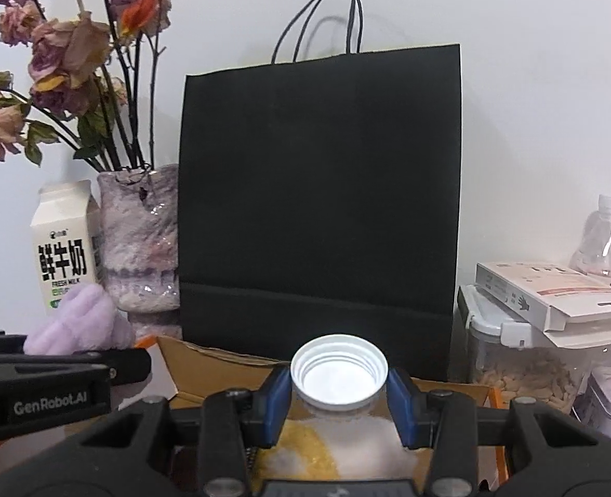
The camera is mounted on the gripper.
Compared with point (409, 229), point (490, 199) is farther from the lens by 8.1 centimeters.
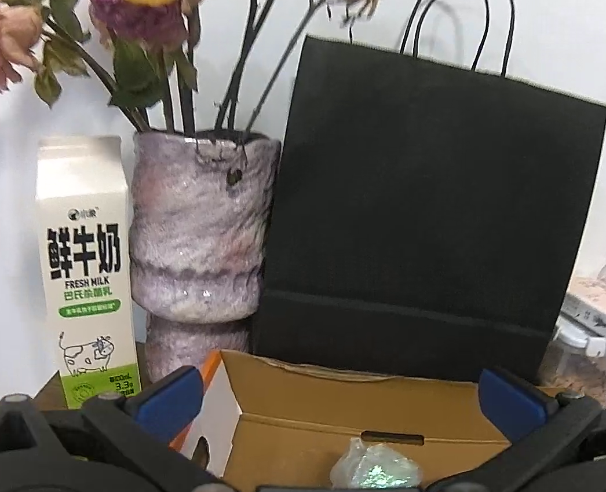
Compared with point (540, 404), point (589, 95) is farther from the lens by 28.1 centimeters.
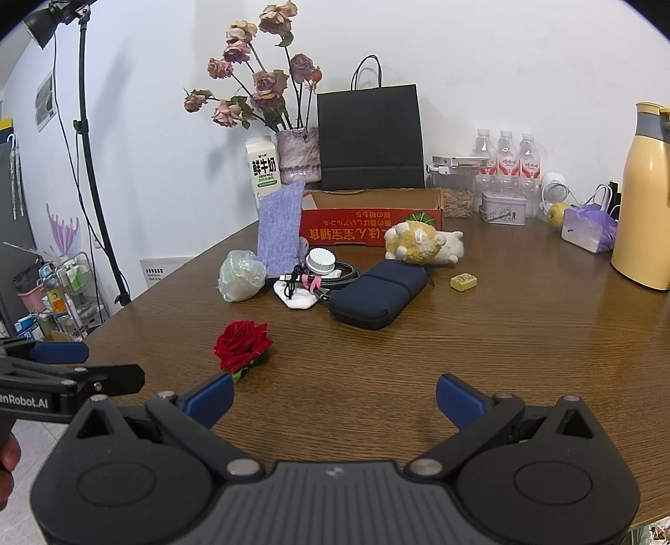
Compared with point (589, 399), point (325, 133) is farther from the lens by 49.3 centimeters.
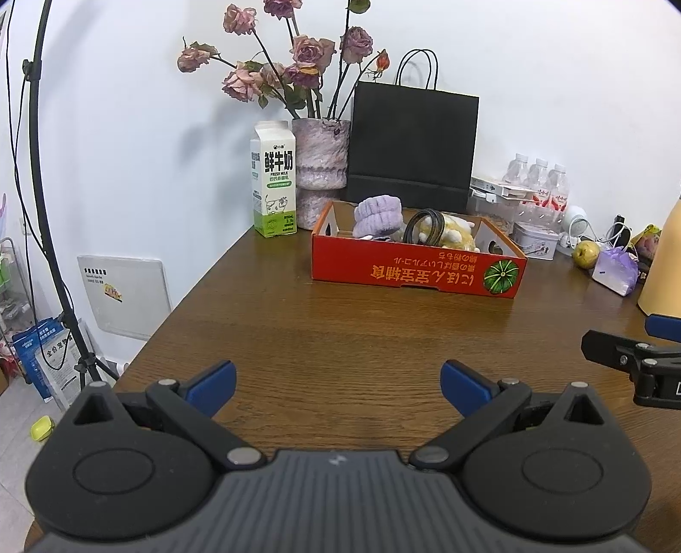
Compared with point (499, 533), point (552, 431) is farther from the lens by 2.3 centimeters.
